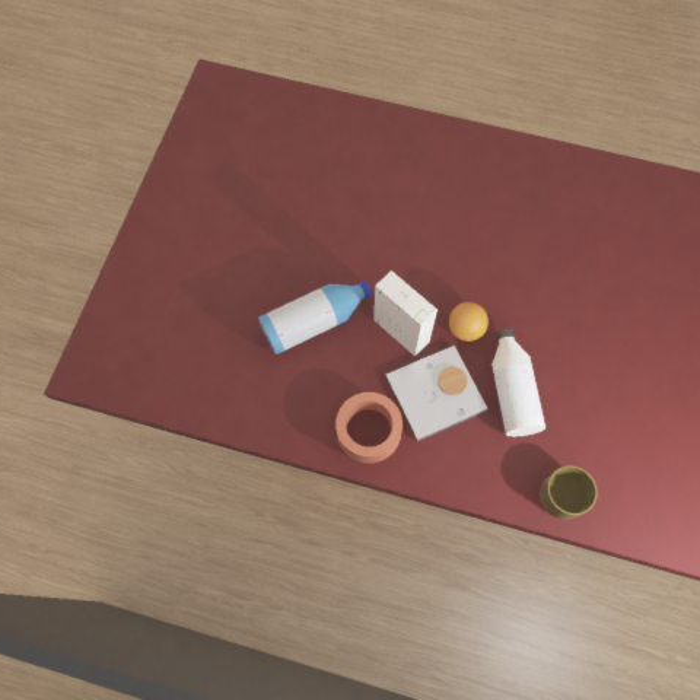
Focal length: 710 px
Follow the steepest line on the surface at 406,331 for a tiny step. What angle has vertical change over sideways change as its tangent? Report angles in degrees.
90
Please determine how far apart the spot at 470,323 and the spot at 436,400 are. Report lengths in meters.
0.14
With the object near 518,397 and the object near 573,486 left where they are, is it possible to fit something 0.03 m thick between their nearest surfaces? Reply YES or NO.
YES
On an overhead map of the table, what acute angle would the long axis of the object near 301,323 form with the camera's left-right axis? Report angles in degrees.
28
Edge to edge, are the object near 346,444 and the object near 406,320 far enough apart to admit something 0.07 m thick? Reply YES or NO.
YES
